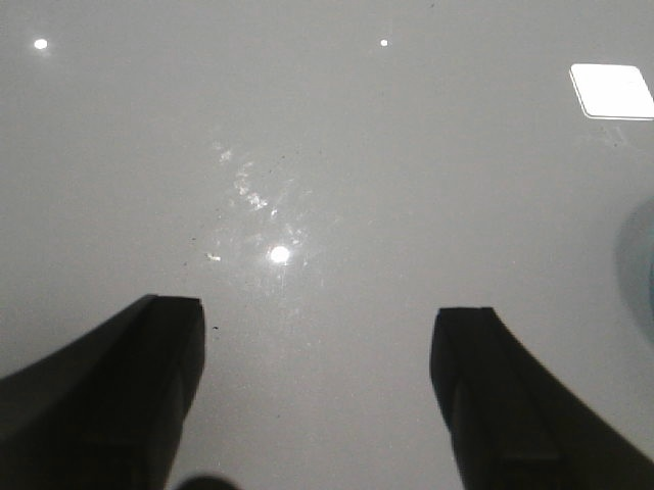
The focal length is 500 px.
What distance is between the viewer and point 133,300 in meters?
0.330

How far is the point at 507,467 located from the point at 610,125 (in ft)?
1.460

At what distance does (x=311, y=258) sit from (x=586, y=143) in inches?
10.11

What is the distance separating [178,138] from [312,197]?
12.6 centimetres

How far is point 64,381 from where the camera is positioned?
78mm

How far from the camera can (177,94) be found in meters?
0.443

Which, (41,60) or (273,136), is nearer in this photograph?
(273,136)

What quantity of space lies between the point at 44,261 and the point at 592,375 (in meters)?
0.368

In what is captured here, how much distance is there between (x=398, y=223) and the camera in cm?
37.5

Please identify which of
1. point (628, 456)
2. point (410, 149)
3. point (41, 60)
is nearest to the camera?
point (628, 456)

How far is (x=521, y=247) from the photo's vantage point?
0.366 metres

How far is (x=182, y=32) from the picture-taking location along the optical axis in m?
0.491

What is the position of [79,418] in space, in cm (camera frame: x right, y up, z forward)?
(-3.6, -2.8, 7.3)

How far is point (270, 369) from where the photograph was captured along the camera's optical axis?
311mm

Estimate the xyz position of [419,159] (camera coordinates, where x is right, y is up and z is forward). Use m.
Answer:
(0.075, 0.051, 0.410)

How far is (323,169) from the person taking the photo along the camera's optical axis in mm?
401

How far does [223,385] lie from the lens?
305 mm

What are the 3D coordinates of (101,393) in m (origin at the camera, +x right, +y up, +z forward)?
(-0.035, -0.027, 0.079)

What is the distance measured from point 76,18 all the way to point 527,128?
44.1 cm

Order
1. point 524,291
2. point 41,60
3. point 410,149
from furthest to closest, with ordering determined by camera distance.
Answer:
point 41,60
point 410,149
point 524,291

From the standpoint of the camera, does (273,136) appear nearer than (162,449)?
No

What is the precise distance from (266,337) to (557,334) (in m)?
0.190

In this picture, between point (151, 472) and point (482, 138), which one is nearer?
point (151, 472)
